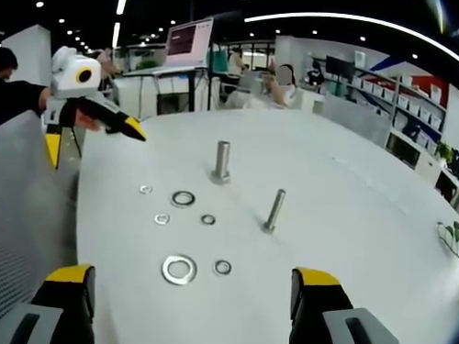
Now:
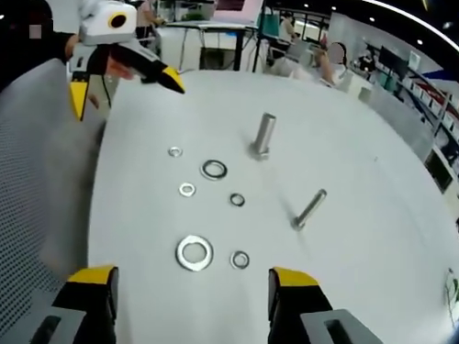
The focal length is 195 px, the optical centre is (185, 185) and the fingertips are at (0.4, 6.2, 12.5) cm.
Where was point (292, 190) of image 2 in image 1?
[257, 201]
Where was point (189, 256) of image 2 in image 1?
[175, 272]
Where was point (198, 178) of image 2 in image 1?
[170, 208]
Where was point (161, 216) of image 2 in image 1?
[142, 243]
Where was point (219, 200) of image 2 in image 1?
[192, 222]
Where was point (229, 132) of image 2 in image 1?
[190, 165]
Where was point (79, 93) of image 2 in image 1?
[53, 144]
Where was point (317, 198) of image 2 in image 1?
[278, 199]
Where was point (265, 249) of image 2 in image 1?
[244, 255]
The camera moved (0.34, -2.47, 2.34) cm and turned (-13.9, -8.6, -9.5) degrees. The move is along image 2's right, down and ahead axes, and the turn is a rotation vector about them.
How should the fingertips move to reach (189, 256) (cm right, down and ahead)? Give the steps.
In image 1: (175, 272)
Lens distortion: too large to triangulate
Estimated depth ≈ 17.3 cm
Right of the camera ≈ 0.4 cm
Down from the camera ≈ 6.6 cm
Offset = (right, down, depth) - fingertips = (0.4, 6.6, 17.3) - (0.4, 6.2, 12.5) = (0.0, 0.4, 4.8) cm
Between the fingers? no
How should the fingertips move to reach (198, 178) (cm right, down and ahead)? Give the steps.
In image 1: (170, 208)
Lens distortion: small
Without the rotation = (170, 208) rotated by (13.9, 8.6, 9.5) degrees = (200, 160)
Disparity in y = 160 - 178 = -18 px
Pixels from centre = 160 - 185 = -25 px
Depth = (focal length * move down - pixels from centre * move ahead) / disparity = (195 * (-2.47) - (-25) * 2.34) / (-18) = (-481.65 - (-58.5)) / (-18) = -423.15 / (-18) = 23.5 cm
Right of the camera = (x - centre x) * depth / focal length = (198 - 185) * 23.5 / 195 = 1.6 cm
Down from the camera = (y - centre y) * depth / focal length = (178 - 185) * 23.5 / 195 = -0.8 cm
Offset = (right, down, depth) - fingertips = (1.6, -0.8, 23.5) - (0.4, 6.2, 12.5) = (1.2, -7.0, 11.0) cm
Between the fingers? no
